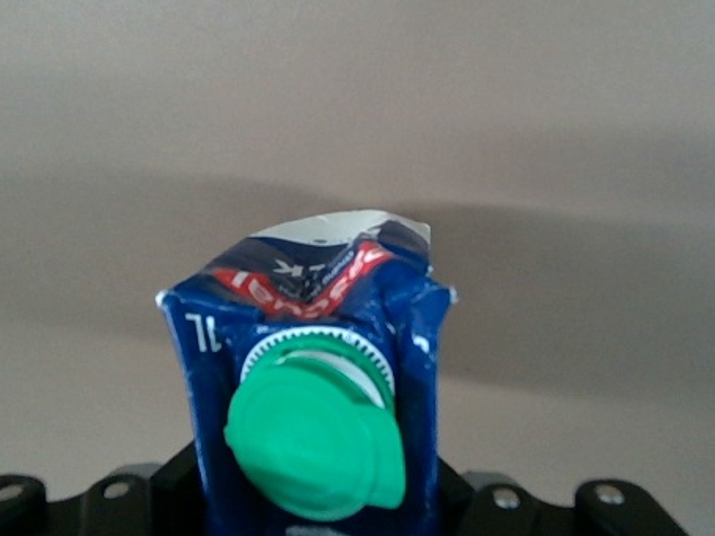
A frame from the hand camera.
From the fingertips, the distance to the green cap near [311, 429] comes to 6.9cm.
